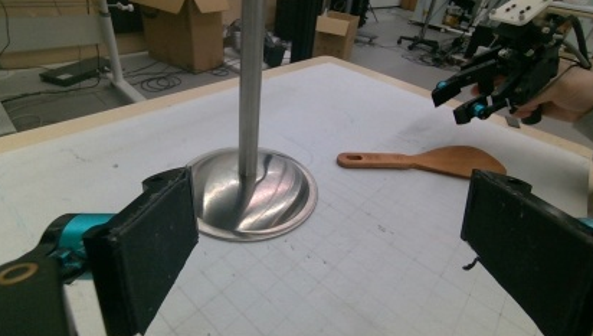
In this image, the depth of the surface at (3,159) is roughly 32 centimetres.
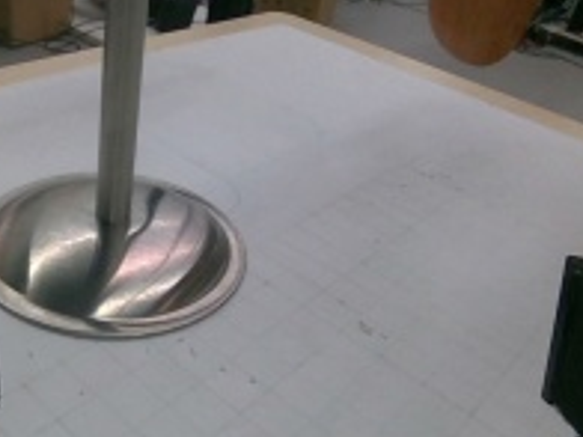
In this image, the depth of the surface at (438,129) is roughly 58 centimetres.
